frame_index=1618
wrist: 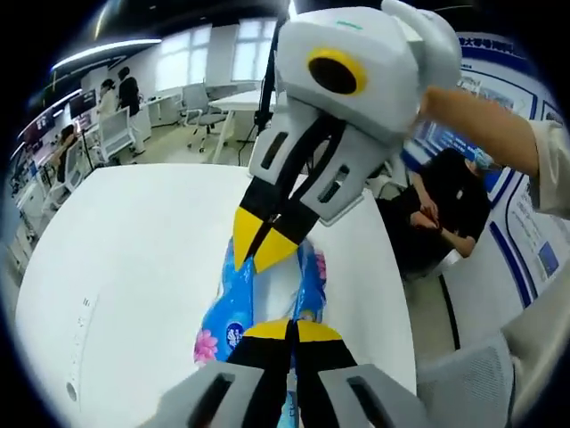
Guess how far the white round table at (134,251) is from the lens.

approx. 268 millimeters

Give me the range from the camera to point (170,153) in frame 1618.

approx. 2089 millimeters

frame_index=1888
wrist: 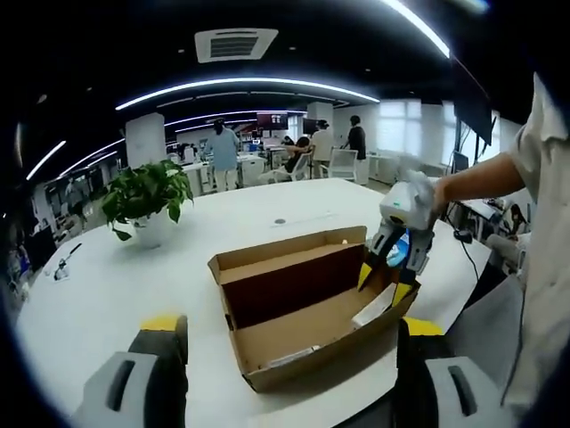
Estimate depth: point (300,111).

approx. 5639 millimeters

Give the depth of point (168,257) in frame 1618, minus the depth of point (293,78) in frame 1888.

-2907 millimeters

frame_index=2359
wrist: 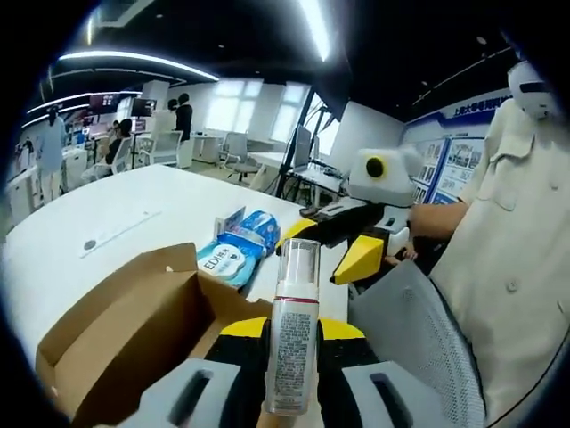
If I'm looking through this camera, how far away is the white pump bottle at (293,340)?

approx. 96 millimeters

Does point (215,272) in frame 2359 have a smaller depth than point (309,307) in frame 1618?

no

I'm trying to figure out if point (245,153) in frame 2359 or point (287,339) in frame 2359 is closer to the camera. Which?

point (287,339) in frame 2359

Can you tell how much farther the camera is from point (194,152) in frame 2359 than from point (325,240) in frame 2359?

approx. 3654 millimeters

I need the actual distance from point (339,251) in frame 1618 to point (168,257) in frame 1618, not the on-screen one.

approx. 317 millimeters

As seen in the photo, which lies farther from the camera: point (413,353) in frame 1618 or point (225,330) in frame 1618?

point (413,353) in frame 1618

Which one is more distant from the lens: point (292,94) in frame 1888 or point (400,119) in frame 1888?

point (292,94) in frame 1888

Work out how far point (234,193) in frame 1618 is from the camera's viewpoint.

approx. 421 millimeters

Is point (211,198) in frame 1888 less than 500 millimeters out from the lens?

no

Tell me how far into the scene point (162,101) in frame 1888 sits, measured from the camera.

approx. 3048 millimeters

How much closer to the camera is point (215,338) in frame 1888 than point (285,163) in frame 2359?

730 millimeters

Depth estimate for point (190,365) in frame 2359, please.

approx. 49 millimeters

